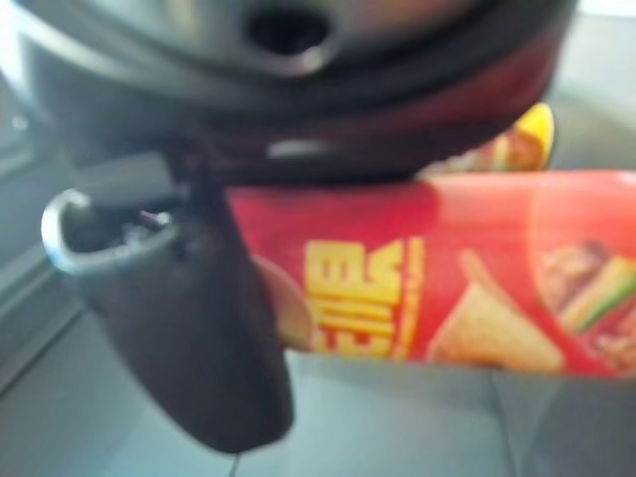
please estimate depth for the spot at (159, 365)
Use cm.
5.9
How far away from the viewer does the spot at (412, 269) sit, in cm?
6.6
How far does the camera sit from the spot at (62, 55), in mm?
40
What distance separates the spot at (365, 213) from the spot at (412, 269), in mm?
16
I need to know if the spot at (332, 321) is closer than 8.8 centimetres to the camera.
Yep.
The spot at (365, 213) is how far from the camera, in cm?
6.8
